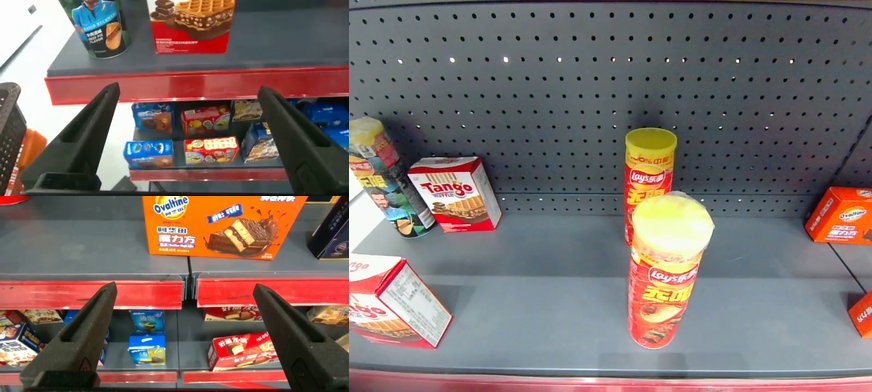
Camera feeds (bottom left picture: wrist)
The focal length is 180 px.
The z-distance from the camera to the orange box at (219, 226) is 21.3cm.
Measured from the camera, point (133, 343) is 47.6cm away.
Point (66, 277) has a depth from the camera of 23.4cm.
Seen from the camera, the grey shelf at (82, 255) lies at a depth of 25.6cm.
Seen from the camera, point (326, 235) lies at a depth of 23.2cm.
distance from the grey shelf at (82, 255) to the orange box at (219, 226) is roughly 19.3cm
The range offset of point (55, 325) beyond point (233, 294) is 39.8cm.
